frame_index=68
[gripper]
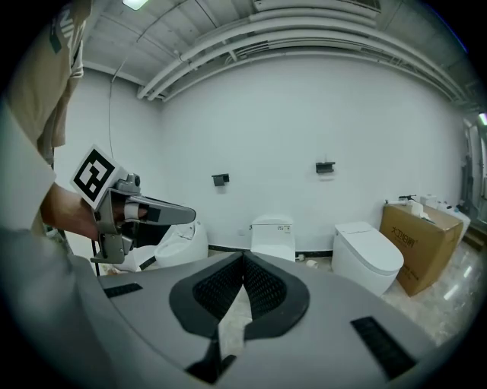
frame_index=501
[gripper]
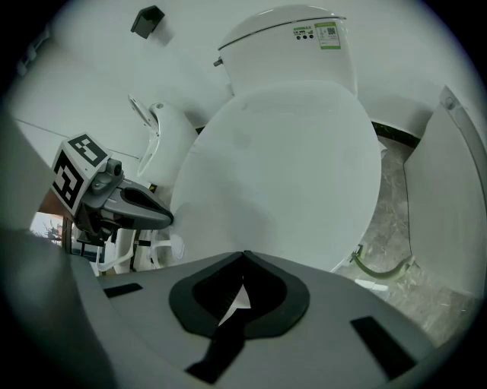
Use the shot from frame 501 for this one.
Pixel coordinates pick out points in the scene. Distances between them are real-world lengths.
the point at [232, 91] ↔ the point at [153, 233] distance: 4.2 feet
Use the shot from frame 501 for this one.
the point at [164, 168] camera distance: 2.6 feet
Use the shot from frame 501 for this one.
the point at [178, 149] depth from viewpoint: 2.6 feet
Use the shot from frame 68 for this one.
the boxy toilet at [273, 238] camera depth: 3.2 feet
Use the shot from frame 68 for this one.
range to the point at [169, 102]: 4.6 feet
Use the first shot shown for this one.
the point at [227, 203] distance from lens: 4.6 feet
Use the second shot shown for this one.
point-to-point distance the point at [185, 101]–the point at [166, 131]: 1.3 feet
